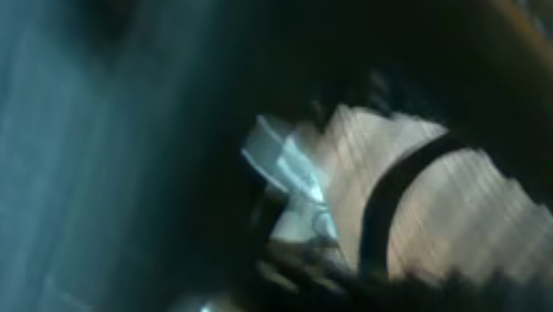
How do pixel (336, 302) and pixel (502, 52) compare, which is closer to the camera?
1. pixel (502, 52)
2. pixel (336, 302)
1. pixel (502, 52)
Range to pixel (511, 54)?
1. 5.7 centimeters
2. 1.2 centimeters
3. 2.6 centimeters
1. 5.7 centimeters
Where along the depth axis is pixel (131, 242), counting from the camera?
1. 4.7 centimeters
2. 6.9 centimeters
2. 6.9 centimeters
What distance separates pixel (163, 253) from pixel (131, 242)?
0.3 centimeters
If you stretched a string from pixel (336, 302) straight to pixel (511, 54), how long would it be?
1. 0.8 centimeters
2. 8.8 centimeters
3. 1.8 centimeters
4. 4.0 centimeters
4. 4.0 centimeters
